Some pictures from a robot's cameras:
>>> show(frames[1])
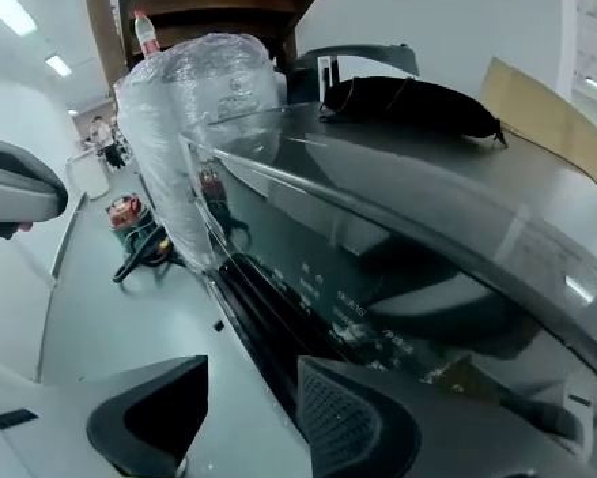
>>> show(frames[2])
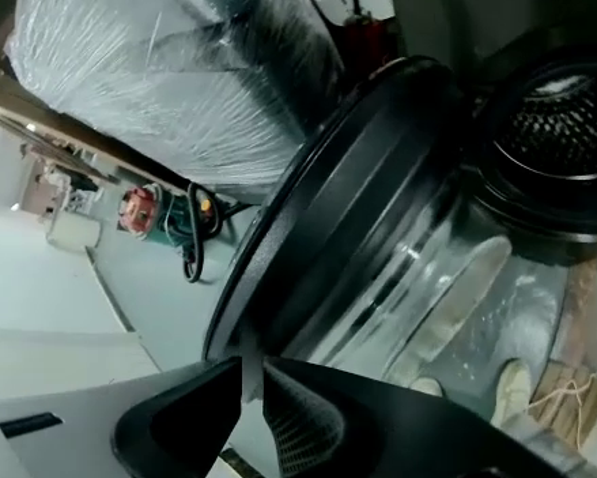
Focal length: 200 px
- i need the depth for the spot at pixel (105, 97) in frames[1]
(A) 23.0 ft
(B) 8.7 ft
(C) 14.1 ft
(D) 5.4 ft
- B
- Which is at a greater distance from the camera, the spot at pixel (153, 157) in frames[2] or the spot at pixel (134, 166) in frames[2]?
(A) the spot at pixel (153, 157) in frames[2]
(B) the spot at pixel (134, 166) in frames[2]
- B
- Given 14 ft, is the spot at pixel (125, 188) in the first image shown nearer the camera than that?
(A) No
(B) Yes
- B
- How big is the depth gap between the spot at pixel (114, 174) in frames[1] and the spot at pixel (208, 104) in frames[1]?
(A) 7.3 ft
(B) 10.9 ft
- A
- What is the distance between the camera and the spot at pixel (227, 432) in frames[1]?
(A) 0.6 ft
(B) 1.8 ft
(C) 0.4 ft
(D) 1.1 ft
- B
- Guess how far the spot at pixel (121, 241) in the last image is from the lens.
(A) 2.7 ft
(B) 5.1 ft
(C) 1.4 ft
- B
